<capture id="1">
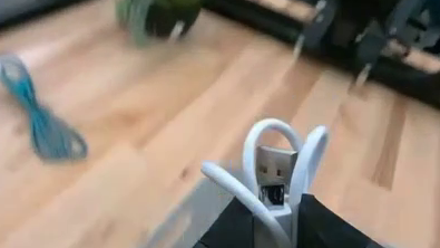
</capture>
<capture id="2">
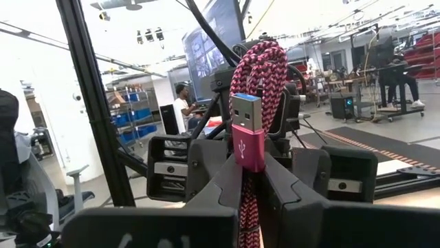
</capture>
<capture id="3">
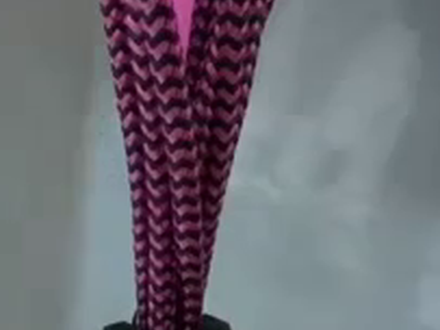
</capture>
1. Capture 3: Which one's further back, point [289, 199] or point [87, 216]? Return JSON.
{"estimate": "point [87, 216]"}
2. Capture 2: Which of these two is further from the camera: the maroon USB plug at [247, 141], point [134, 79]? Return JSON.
{"estimate": "point [134, 79]"}
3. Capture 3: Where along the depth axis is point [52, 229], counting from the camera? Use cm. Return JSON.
{"estimate_cm": 20.5}
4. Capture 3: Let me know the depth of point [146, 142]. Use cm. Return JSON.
{"estimate_cm": 8.6}
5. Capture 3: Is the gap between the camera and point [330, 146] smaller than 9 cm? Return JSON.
{"estimate": false}
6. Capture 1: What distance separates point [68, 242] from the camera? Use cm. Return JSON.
{"estimate_cm": 27.0}
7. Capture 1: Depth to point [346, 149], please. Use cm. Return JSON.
{"estimate_cm": 41.1}
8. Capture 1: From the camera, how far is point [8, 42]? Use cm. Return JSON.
{"estimate_cm": 44.3}
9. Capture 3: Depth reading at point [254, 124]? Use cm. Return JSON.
{"estimate_cm": 16.5}
